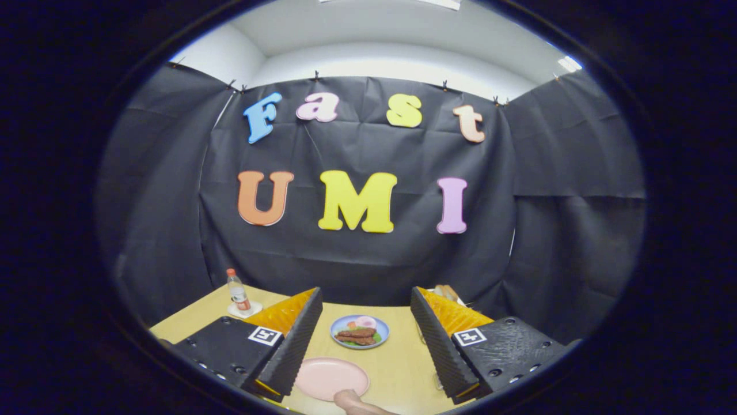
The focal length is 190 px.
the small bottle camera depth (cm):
43.7
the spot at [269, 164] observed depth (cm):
80.0
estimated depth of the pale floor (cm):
pale floor not found
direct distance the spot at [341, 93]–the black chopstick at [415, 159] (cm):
black chopstick not found
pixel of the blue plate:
[341, 327]
